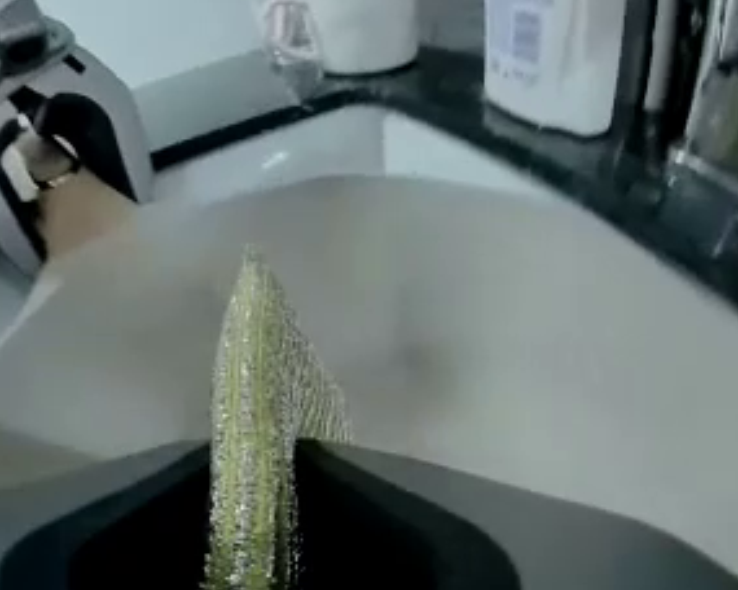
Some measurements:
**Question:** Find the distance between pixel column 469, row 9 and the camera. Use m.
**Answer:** 0.546 metres

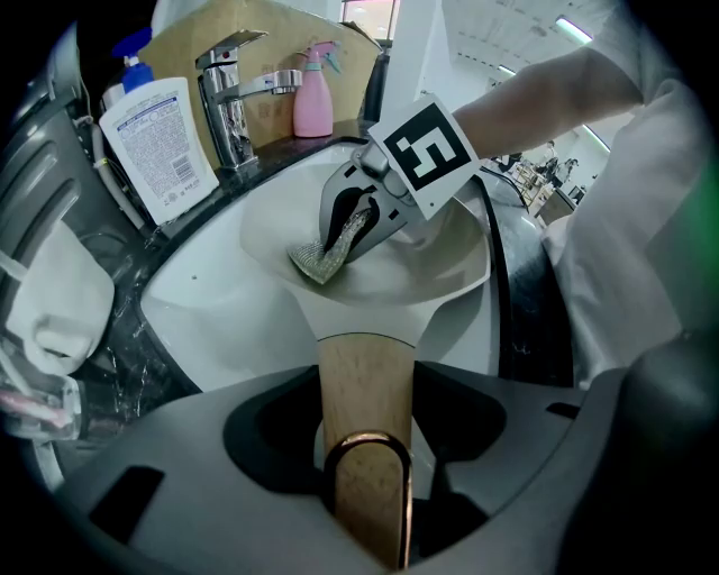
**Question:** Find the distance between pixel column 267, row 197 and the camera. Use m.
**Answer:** 0.200 metres

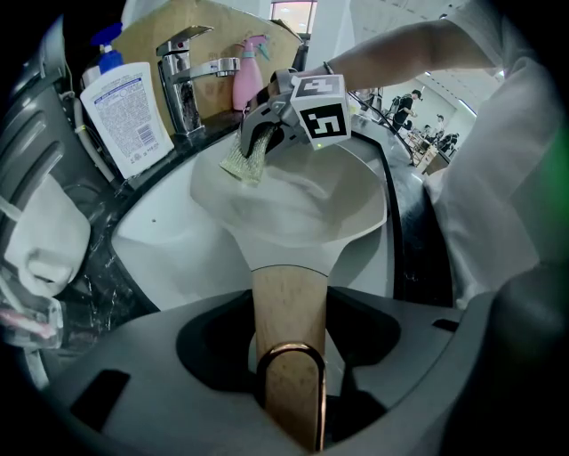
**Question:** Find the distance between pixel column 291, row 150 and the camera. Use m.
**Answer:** 0.282 metres

